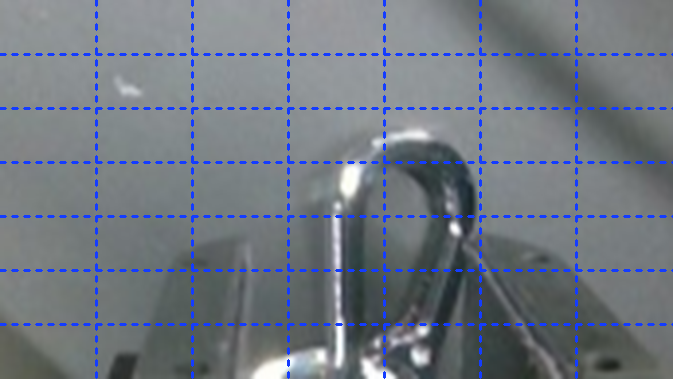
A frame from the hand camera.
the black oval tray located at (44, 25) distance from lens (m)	0.130
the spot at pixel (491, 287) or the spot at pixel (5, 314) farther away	spot at pixel (5, 314)
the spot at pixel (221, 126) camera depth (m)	0.133
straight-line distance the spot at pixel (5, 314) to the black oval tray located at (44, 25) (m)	0.046
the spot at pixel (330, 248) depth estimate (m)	0.134
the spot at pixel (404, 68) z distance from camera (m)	0.135
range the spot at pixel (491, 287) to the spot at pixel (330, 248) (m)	0.045
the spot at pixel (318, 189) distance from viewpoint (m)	0.134
